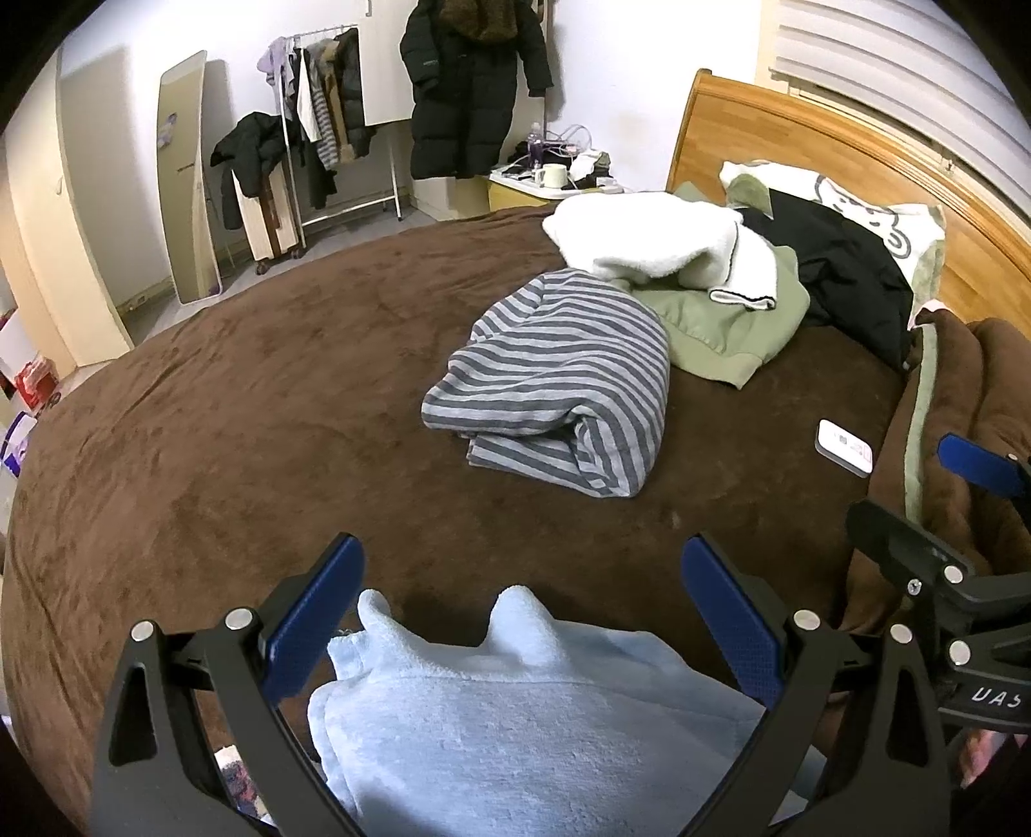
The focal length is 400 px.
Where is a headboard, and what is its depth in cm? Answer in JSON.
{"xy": [732, 120], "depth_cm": 77.8}
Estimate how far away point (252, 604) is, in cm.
27.8
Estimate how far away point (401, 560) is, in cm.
32.3
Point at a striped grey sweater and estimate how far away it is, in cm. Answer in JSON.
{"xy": [556, 387], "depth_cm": 32.7}
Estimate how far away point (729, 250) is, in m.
0.534
